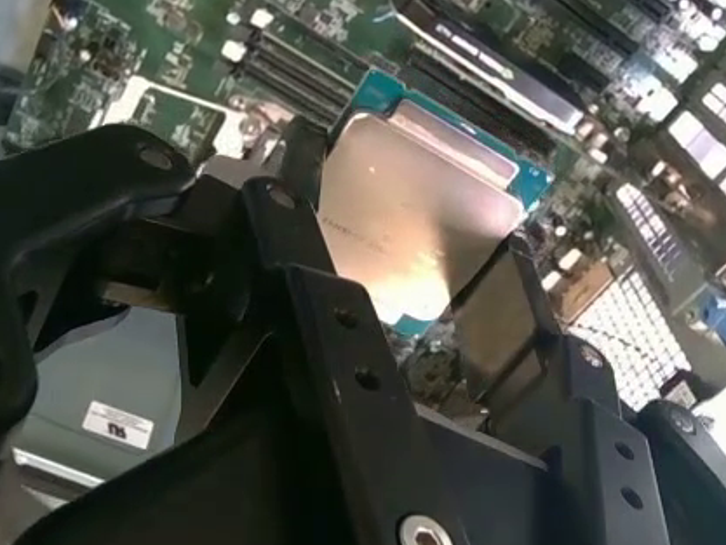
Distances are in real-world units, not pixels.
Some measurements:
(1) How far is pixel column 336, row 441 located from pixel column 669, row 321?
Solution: 0.281 meters
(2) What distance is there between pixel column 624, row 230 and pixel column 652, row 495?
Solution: 0.296 meters
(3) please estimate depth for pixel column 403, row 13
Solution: 0.257 meters
